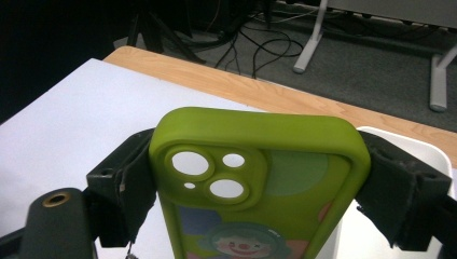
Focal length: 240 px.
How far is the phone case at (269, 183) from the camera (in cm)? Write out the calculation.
Physical size ~ 6.9 cm
Opposite edges: (156, 183), (361, 183)
Size in the image = 361 - 156 = 205 px
Depth = focal length * physical size / size in the image = 240 * 6.9 / 205 = 8.1 cm
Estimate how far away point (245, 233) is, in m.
0.099
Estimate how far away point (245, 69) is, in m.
1.527
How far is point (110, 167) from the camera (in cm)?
6.6
